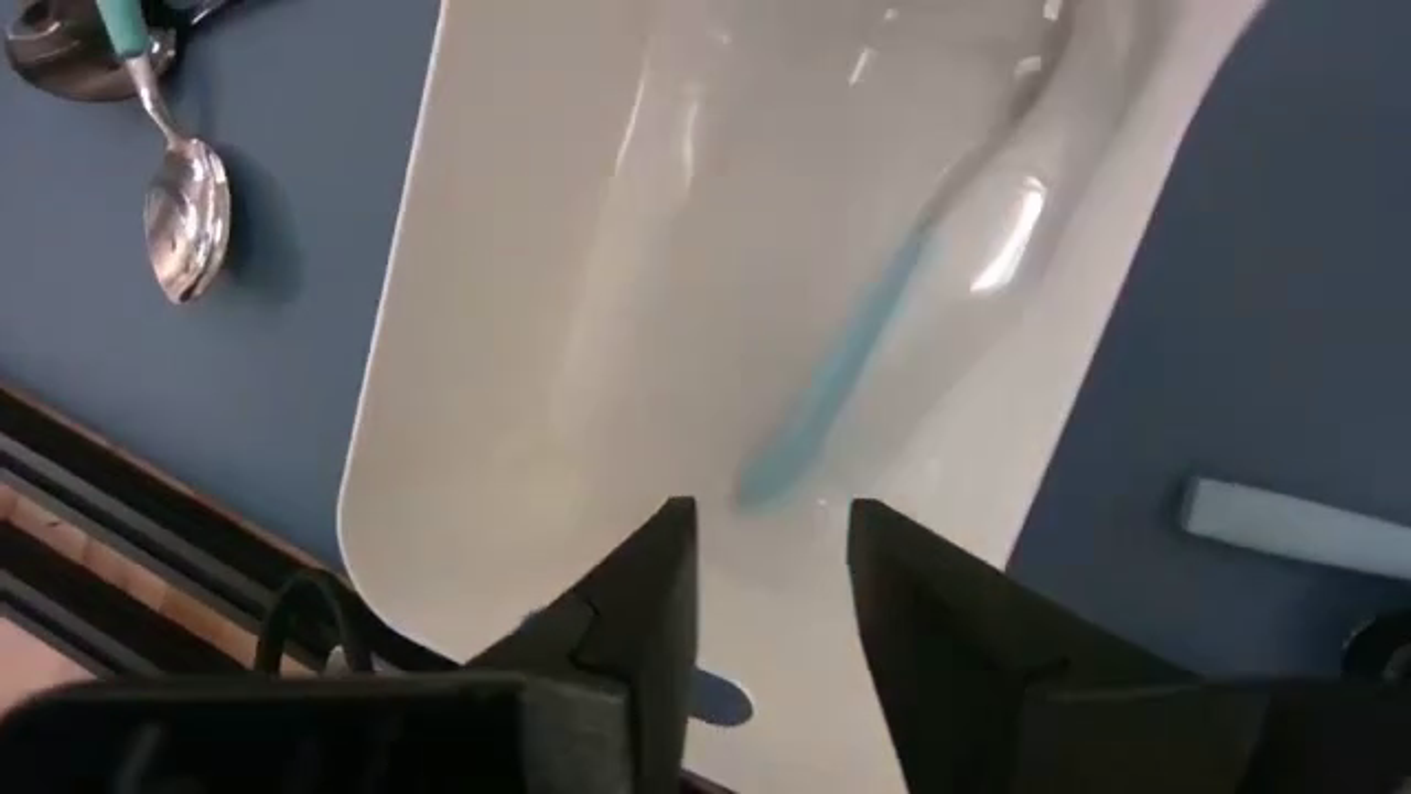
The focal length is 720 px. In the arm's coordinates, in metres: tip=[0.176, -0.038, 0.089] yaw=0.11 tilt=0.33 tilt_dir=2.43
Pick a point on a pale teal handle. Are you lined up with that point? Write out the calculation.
Pale teal handle: at (120, 34)
Where the gripper would land: (826, 432)
Error right in the image ≈ -0.237 m
Error up in the image ≈ 0.129 m
Image right, in the arm's axes = (cos(yaw), sin(yaw)) = (cos(0.11), sin(0.11)) = (0.994, 0.110)
Image up, in the arm's axes = (-sin(yaw), cos(yaw)) = (-0.110, 0.994)
Move = error right · image right + error up · image up = -0.237 · (0.994, 0.110) + 0.129 · (-0.110, 0.994) = (-0.250, 0.102) m
New position = tip + move = (0.176, -0.038) + (-0.250, 0.102) = (-0.074, 0.064) m
Length of the move = √((-0.250)² + 0.102²) = 0.270 m
Lined up (within 0.02 m)? 0.270 ≥ 0.02, so no
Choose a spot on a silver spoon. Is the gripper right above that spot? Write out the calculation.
Silver spoon: at (188, 188)
Where the gripper would land: (826, 432)
Error right in the image ≈ -0.220 m
Error up in the image ≈ 0.079 m
Image right, in the arm's axes = (cos(yaw), sin(yaw)) = (cos(0.11), sin(0.11)) = (0.994, 0.110)
Image up, in the arm's axes = (-sin(yaw), cos(yaw)) = (-0.110, 0.994)
Move = error right · image right + error up · image up = -0.220 · (0.994, 0.110) + 0.079 · (-0.110, 0.994) = (-0.227, 0.054) m
New position = tip + move = (0.176, -0.038) + (-0.227, 0.054) = (-0.051, 0.016) m
Length of the move = √((-0.227)² + 0.054²) = 0.233 m
Lined up (within 0.02 m)? 0.233 ≥ 0.02, so no
